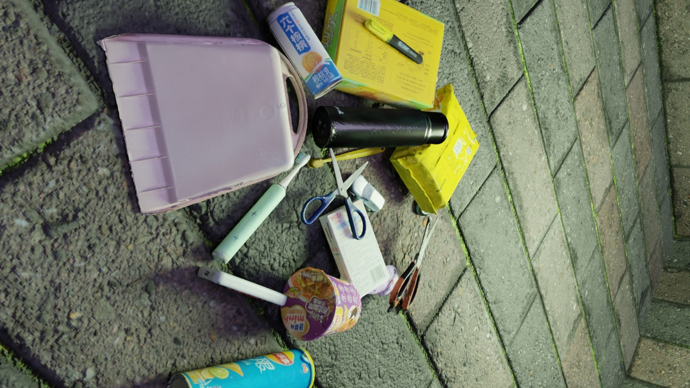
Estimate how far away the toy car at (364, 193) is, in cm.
90.2
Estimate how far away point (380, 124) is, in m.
0.821
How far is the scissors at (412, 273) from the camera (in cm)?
98.6
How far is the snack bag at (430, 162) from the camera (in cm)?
100.3
